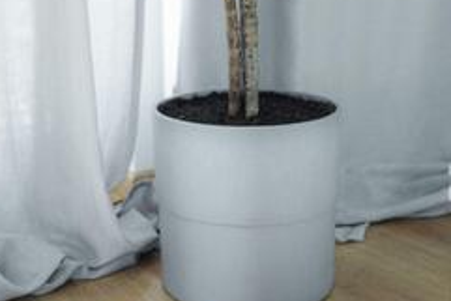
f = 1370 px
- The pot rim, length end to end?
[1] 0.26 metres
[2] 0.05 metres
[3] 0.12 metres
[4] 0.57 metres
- 1
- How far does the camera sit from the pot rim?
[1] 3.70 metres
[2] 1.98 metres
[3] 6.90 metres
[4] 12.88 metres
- 2
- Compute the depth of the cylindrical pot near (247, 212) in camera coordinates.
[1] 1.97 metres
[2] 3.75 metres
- 1
